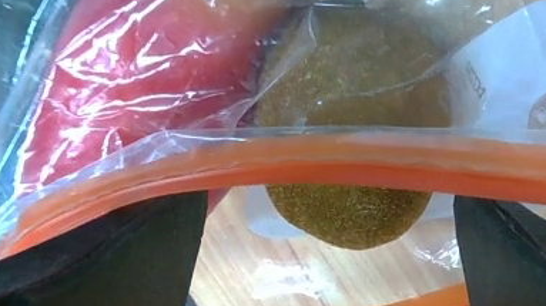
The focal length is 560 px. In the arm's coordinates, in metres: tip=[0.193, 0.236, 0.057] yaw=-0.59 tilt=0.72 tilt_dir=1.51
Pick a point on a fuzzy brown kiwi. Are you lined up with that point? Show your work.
Fuzzy brown kiwi: pixel (354, 66)
Going straight down, the gripper lands at: (329, 183)
Gap right in the picture ≈ 0.002 m
Gap up in the picture ≈ 0.030 m
Picture right, in the arm's axes = (cos(yaw), sin(yaw)) = (cos(-0.59), sin(-0.59)) = (0.831, -0.556)
Picture up, in the arm's axes = (-sin(yaw), cos(yaw)) = (0.556, 0.831)
Move = gap right × picture right + gap up × picture up = 0.002 × (0.831, -0.556) + 0.030 × (0.556, 0.831) = (0.018, 0.024) m
Goal = tip + move = (0.193, 0.236) + (0.018, 0.024) = (0.211, 0.260) m
Distance to move = √(0.018² + 0.024²) = 0.030 m
Lined up (within 0.02 m)? 0.030 ≥ 0.02, so no
